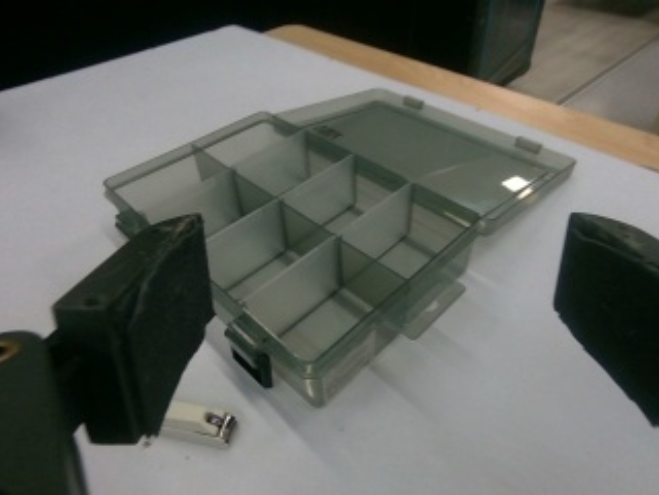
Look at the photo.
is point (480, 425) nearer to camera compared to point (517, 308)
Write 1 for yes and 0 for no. 1
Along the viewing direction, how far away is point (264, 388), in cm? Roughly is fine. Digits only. 21
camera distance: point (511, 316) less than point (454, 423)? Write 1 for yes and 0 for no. 0
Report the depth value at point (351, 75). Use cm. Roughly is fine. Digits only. 48
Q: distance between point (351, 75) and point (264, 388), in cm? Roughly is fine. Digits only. 37
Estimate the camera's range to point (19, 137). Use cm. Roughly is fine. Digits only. 42
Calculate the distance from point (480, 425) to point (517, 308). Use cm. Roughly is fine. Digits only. 8
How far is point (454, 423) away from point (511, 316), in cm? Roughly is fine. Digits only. 7
